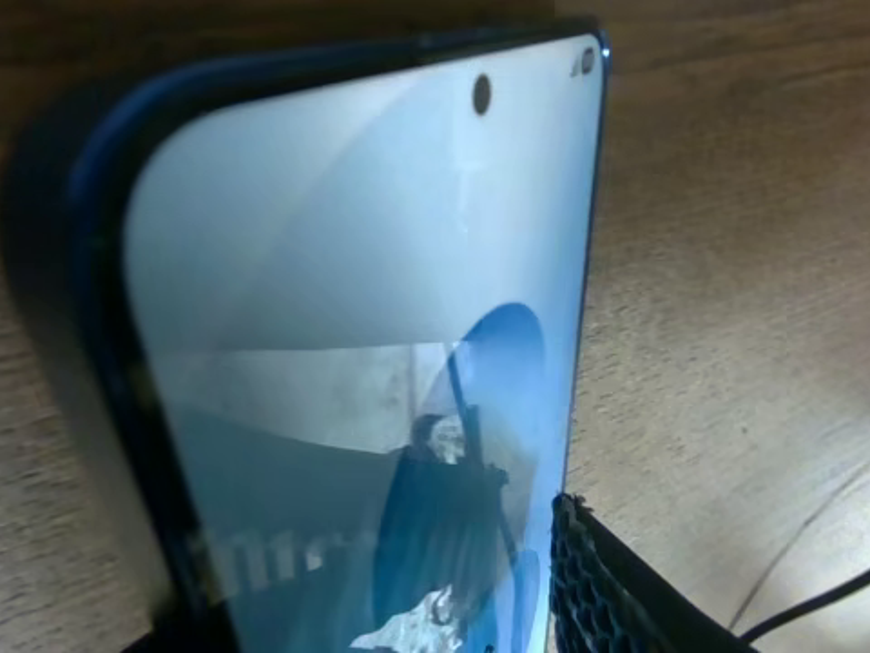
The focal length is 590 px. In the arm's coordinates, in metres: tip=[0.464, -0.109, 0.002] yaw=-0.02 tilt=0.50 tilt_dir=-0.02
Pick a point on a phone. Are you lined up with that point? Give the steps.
Phone: pixel (296, 220)
Going straight down, the gripper lands at: (433, 535)
Gap right in the picture: about -0.018 m
Gap up in the picture: about 0.055 m
Picture right, in the arm's axes = (cos(yaw), sin(yaw)) = (cos(-0.02), sin(-0.02)) = (1.000, -0.020)
Picture up, in the arm's axes = (-sin(yaw), cos(yaw)) = (0.020, 1.000)
Move = gap right * picture right + gap up * picture up = -0.018 * (1.000, -0.020) + 0.055 * (0.020, 1.000) = (-0.017, 0.055) m
New position = tip + move = (0.464, -0.109) + (-0.017, 0.055) = (0.447, -0.054) m
Length of the move = sqrt((-0.017)^2 + 0.055^2) = 0.058 m
Lined up (within 0.02 m)? 0.058 >= 0.02, so no
